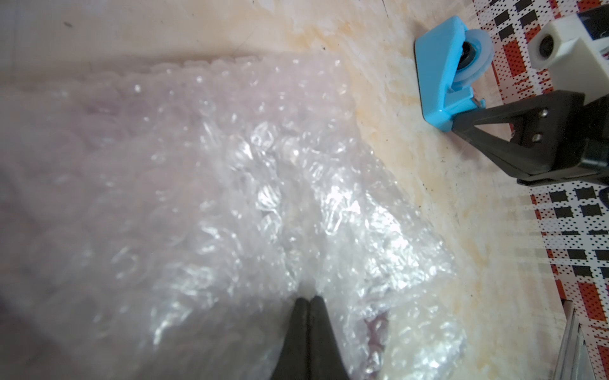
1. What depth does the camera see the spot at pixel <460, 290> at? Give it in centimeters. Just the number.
19.7
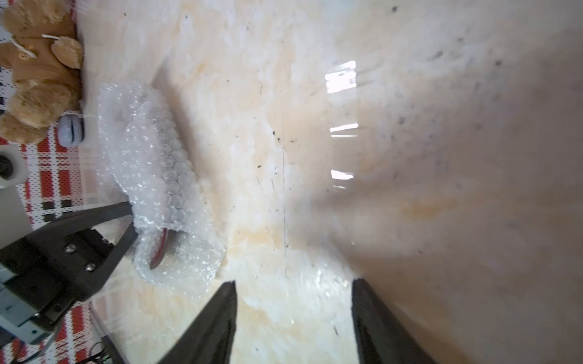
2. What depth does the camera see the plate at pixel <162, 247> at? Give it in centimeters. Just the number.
18.2
